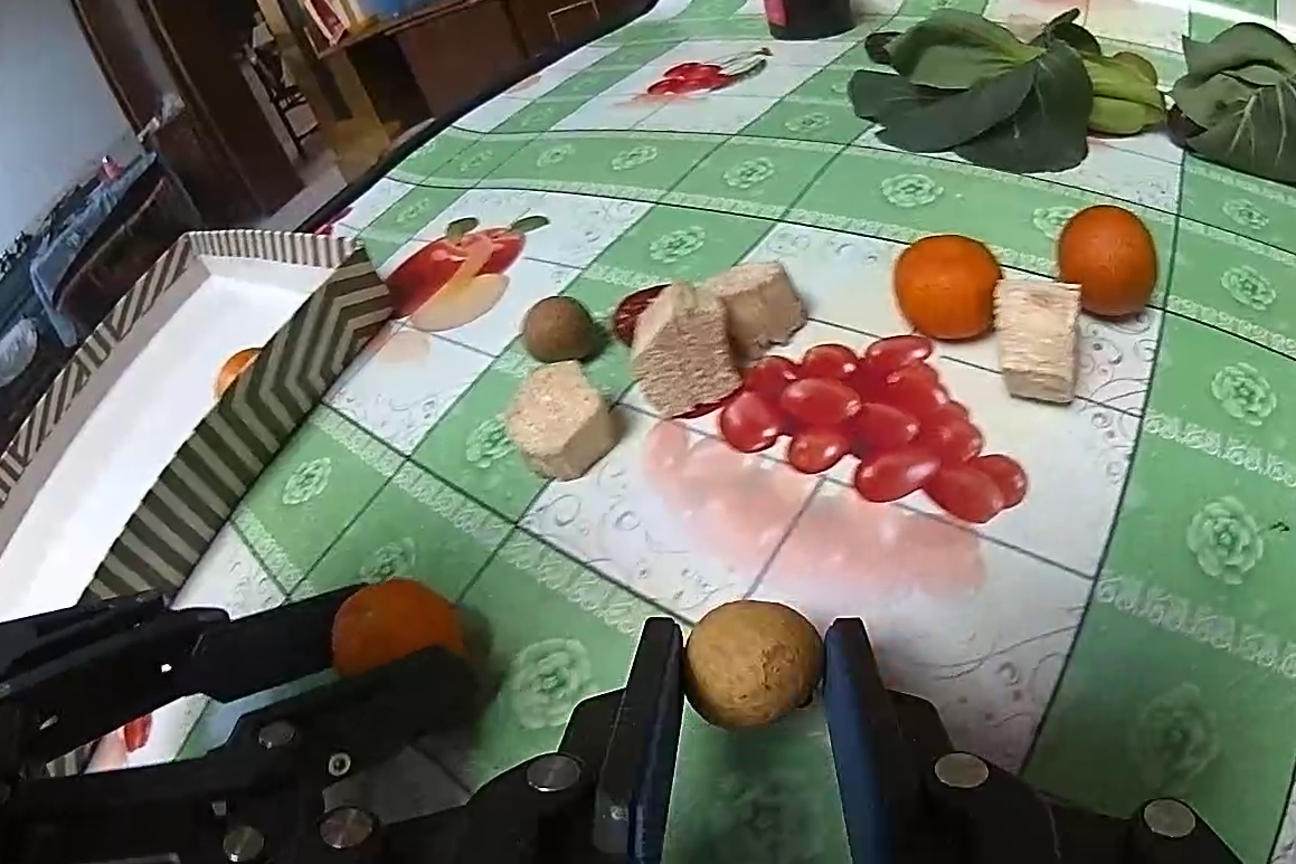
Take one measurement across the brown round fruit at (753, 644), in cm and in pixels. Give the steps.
Real size: about 2.2 cm
Endpoints: (753, 600), (753, 727)
Apparent size = 727 - 600 = 127 px
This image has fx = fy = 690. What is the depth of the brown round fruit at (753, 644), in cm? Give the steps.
Distance from the camera = focal length * real size / apparent size = 690 * 2.2 / 127 = 12.0 cm
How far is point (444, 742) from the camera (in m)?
0.142
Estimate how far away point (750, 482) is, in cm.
17.1
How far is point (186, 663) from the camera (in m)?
0.115
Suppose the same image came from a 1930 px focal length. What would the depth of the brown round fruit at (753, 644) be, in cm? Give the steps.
Distance from the camera = focal length * real size / apparent size = 1930 * 2.2 / 127 = 33.4 cm
